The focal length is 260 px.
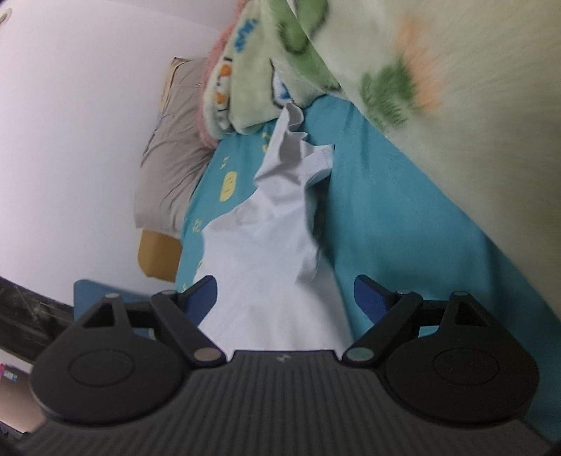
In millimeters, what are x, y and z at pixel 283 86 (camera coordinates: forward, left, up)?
(301, 1, 165)

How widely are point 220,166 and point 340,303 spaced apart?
0.56m

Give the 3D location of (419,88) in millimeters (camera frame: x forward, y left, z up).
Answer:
(88, -55, 53)

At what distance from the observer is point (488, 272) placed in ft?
0.31

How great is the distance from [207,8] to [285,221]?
3.083 ft

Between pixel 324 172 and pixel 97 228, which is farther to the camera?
pixel 97 228

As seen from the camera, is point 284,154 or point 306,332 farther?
point 284,154

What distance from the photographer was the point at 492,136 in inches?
2.39

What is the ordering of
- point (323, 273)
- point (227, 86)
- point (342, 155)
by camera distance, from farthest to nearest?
point (227, 86)
point (342, 155)
point (323, 273)

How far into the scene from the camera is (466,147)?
75 mm

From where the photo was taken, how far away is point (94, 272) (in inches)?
40.04

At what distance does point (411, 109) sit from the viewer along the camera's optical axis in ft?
0.33

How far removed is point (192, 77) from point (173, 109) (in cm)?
13.7

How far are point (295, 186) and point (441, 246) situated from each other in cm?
16.5

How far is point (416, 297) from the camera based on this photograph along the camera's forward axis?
8.5 cm

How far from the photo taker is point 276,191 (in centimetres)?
28.9

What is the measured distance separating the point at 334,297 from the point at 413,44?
16.8cm

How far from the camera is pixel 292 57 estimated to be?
0.22m

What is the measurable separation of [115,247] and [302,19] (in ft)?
3.99

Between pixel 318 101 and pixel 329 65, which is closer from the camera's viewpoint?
pixel 329 65

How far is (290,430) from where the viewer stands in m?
0.03

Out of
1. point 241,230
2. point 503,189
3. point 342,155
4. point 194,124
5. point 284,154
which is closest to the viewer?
point 503,189

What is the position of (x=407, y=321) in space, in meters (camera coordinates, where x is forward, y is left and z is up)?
(0.071, -0.039, -0.033)
